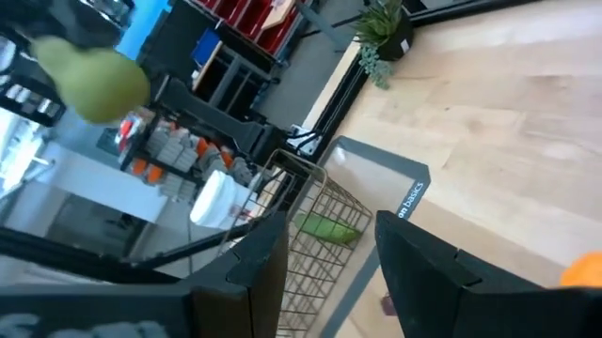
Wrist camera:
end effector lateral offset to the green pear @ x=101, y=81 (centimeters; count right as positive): -21.0
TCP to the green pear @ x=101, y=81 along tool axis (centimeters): 21.4
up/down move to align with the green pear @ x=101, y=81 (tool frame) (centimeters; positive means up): 3.4
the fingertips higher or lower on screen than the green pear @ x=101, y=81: lower
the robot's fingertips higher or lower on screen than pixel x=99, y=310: higher
